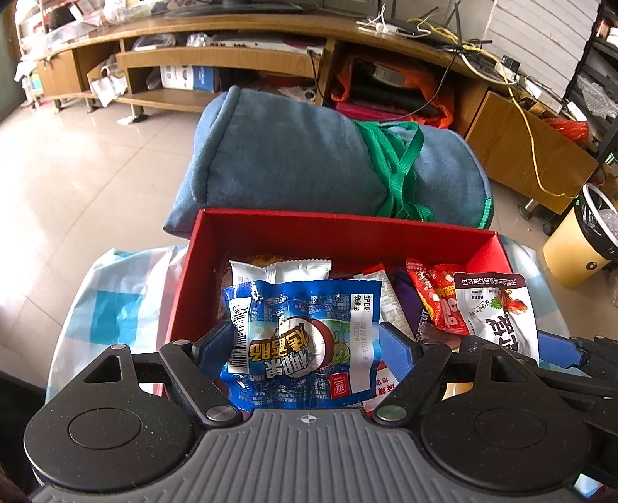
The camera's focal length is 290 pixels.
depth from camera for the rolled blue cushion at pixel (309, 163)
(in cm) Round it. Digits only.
25
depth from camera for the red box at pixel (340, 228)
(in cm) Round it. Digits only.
24
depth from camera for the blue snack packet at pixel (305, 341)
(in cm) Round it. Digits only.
13
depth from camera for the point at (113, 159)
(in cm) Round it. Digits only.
74
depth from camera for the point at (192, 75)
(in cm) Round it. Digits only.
72
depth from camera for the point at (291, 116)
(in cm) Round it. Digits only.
28
